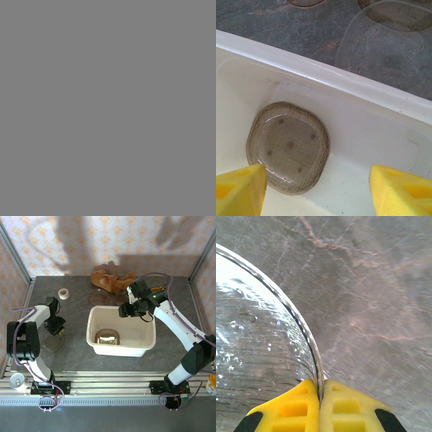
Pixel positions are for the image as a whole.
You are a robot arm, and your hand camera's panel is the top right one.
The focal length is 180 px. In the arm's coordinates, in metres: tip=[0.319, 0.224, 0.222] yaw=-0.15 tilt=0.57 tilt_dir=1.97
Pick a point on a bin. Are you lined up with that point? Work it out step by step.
Bin: at (266, 50)
Where the gripper would land: (357, 130)
Offset right in the picture ≈ -0.049 m
Offset up in the picture ≈ 0.079 m
Picture right, in the arm's axes = (cos(yaw), sin(yaw)) = (cos(-0.15), sin(-0.15)) = (0.989, -0.149)
Picture up, in the arm's axes = (-sin(yaw), cos(yaw)) = (0.149, 0.989)
Move = offset right × picture right + offset up × picture up = -0.049 × (0.989, -0.149) + 0.079 × (0.149, 0.989) = (-0.037, 0.085) m
Target = tip + move = (0.319, 0.224) + (-0.037, 0.085) = (0.282, 0.309) m
Length of the move = √((-0.037)² + 0.085²) = 0.093 m
Lined up (within 0.02 m)? 0.093 ≥ 0.02, so no
